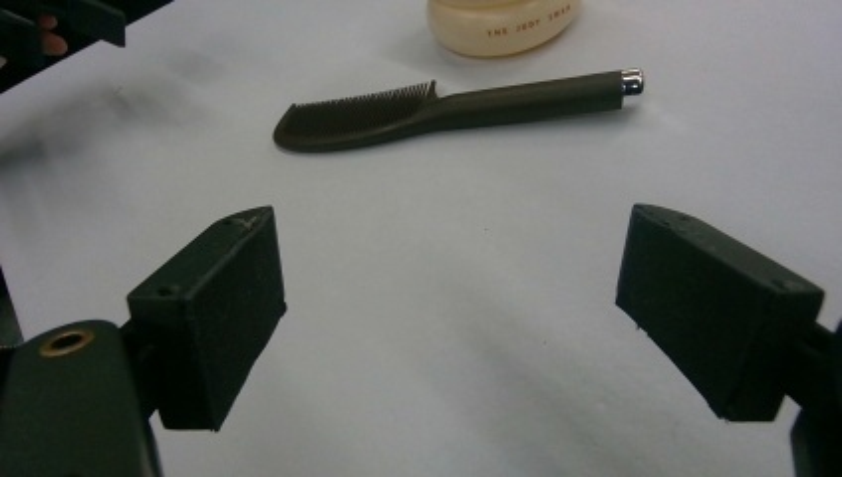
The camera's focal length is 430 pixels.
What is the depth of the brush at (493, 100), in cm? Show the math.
Actual size ≈ 21.3 cm
Edges: (274, 133), (641, 78)
Size in the image = √((641 − 274)² + (133 − 78)²) = 371 px
Depth = focal length × actual size ÷ size in the image = 430 × 21.3 ÷ 371 = 24.7 cm
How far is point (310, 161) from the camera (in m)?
0.257
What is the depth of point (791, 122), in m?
0.191
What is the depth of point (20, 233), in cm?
28.6
